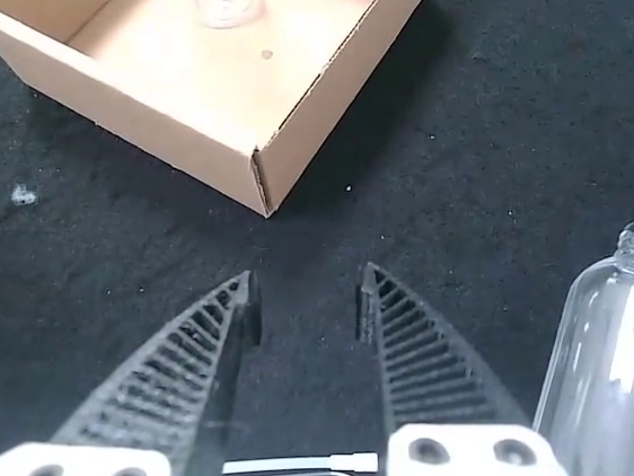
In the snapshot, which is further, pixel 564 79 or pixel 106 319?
pixel 564 79

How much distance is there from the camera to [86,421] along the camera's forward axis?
3.36 inches

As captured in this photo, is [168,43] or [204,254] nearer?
[204,254]

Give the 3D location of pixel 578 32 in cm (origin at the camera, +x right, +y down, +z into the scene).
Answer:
(13.1, -10.3, 25.7)

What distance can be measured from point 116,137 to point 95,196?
3.3 cm

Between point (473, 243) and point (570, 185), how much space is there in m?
0.051

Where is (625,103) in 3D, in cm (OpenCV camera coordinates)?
(14.2, -6.2, 23.9)

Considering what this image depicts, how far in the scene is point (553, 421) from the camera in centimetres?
17.6

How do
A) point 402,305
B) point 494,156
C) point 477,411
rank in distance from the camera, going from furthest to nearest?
point 494,156, point 402,305, point 477,411

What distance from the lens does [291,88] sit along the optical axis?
0.246 meters

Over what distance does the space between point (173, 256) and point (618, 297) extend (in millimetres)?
171

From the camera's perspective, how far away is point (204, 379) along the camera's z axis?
9.7 centimetres

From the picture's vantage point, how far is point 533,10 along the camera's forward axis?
26.5 centimetres

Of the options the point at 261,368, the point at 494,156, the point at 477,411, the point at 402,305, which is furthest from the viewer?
the point at 494,156

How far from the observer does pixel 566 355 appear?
183mm

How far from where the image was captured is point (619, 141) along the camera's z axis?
0.231 meters

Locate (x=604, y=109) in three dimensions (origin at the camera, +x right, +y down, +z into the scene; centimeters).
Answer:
(13.2, -5.9, 23.8)

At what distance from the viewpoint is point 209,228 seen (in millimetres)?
226

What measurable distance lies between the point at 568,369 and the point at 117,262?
0.181m

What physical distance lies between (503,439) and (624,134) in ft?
0.660

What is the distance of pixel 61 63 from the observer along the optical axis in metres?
0.201

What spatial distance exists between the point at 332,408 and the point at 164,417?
0.115 meters

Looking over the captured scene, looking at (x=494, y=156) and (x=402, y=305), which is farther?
(x=494, y=156)
